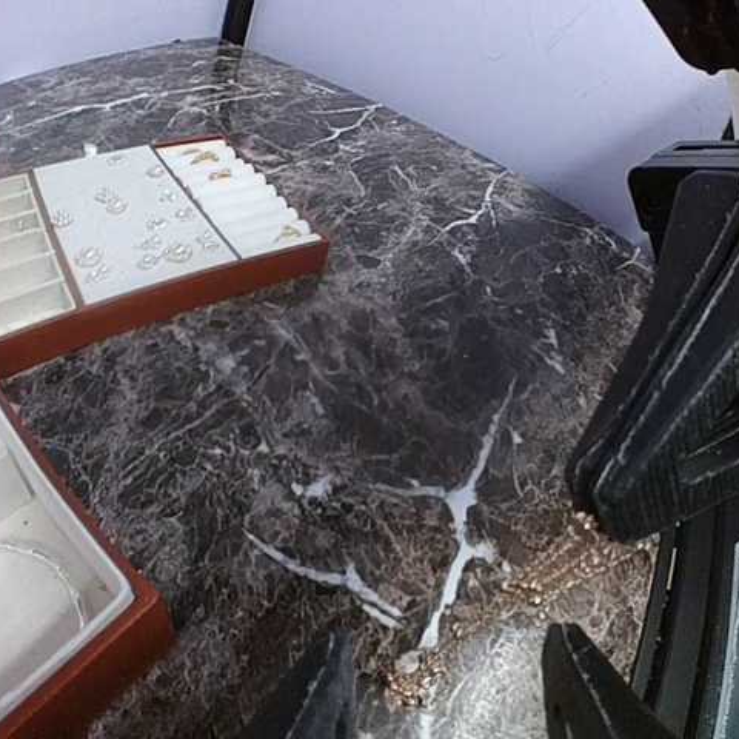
the cream-lined brown-edged tray at (x=83, y=250) approach depth from the gripper tips: 0.17 meters
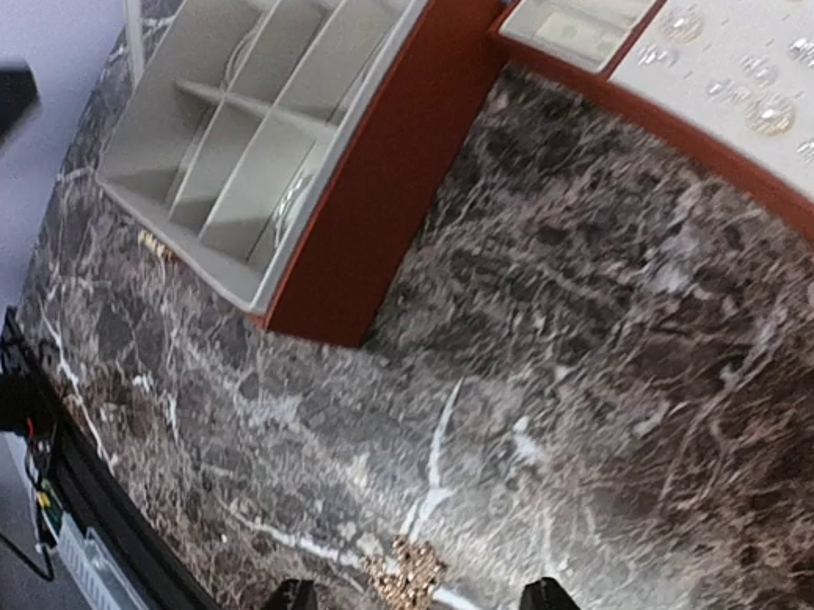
the cream-lined brown-edged tray at (x=781, y=68) approach depth from the gripper tips: 0.10 meters
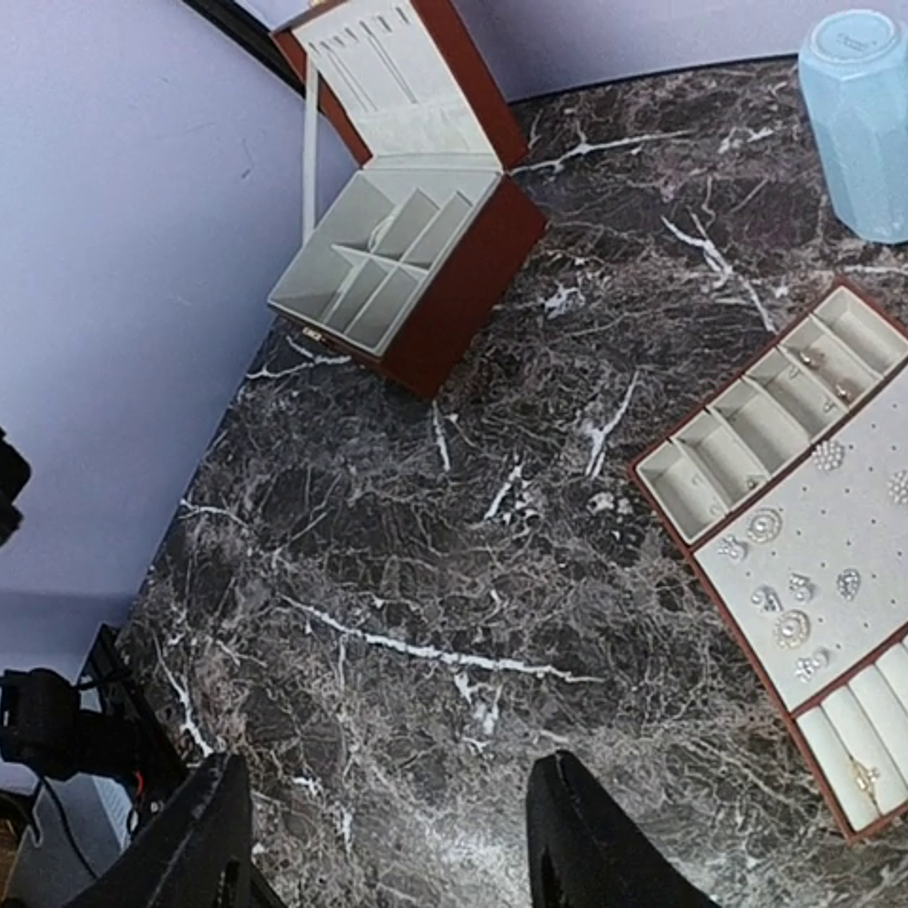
the light-blue mug approach depth from the gripper tips: 0.20 meters
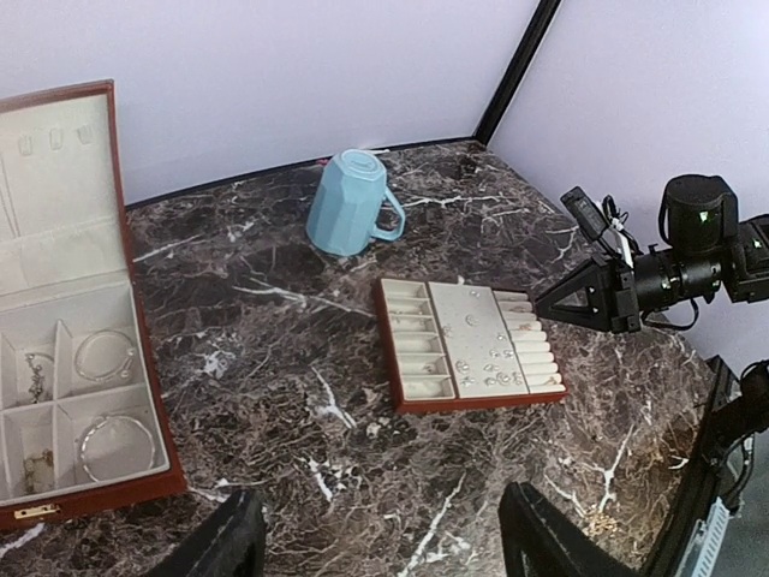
the cream-lined tray at (x=469, y=348) approach depth from the gripper tips: 0.31 meters
